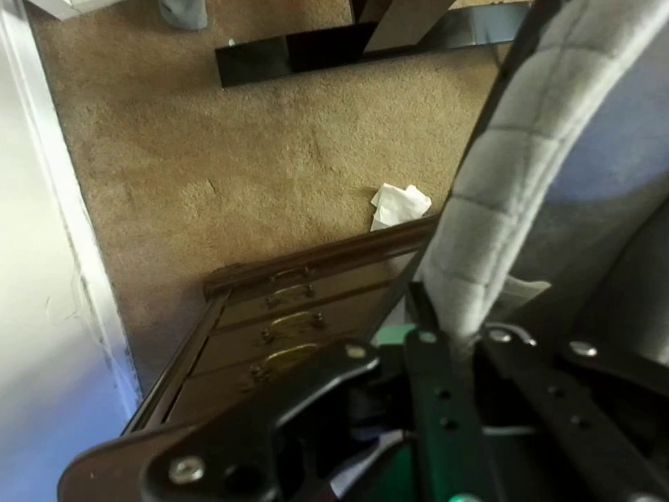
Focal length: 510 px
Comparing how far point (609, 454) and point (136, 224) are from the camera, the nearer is point (609, 454).
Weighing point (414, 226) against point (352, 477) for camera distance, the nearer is point (352, 477).
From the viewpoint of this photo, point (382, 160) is 1.12 m away.
